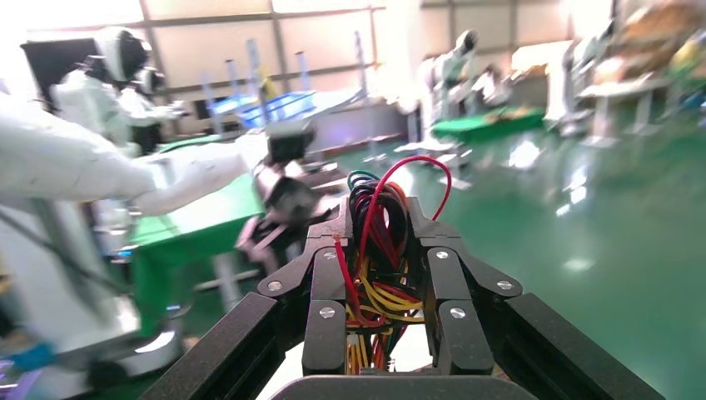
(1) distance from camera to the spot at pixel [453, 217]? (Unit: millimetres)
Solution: 2894 mm.
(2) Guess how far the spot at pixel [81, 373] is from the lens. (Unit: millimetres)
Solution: 1662 mm.
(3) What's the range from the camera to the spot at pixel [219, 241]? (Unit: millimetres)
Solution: 1376 mm.
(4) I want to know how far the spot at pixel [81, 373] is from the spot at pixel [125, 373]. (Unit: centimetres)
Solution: 17.9 cm.
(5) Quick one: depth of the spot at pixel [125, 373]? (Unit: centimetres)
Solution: 172.1 cm.
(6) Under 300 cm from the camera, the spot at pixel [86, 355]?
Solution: Yes.
